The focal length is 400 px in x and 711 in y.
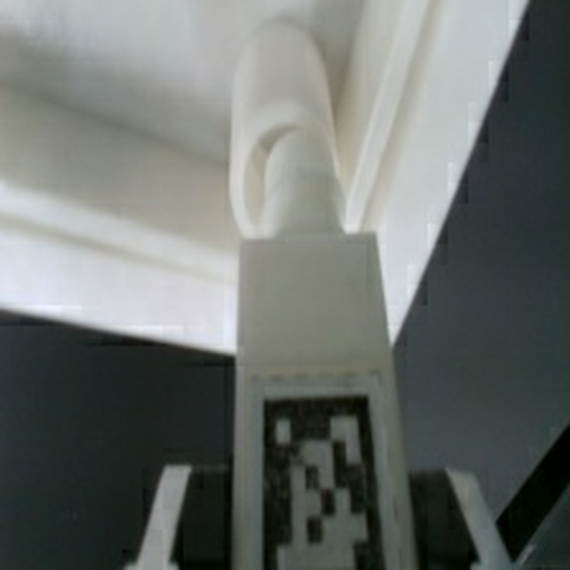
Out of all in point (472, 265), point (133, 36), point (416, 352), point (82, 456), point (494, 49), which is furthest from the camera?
point (82, 456)

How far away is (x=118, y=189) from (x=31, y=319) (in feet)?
0.263

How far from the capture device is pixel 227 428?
0.221 metres

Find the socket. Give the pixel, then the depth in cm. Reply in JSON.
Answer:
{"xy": [286, 115], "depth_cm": 11.0}

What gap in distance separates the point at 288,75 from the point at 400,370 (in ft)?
0.407

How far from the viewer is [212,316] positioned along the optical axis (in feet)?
0.468

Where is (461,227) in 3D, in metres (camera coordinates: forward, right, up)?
(0.171, 0.073, 0.013)

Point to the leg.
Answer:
[316, 382]

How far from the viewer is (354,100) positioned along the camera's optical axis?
126 mm

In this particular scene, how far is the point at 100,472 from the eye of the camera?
232 mm

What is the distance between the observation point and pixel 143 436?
22.0 centimetres

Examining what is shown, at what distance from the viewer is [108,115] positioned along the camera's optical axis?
5.40 inches

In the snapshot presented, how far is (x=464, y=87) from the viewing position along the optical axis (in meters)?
0.108

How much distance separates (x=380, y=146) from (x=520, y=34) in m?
0.061

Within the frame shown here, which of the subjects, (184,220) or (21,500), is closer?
(184,220)

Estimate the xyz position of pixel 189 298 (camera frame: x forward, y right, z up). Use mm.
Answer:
(139, -34, -4)

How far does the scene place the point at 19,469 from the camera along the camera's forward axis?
0.226m

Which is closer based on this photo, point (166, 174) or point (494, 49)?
point (494, 49)
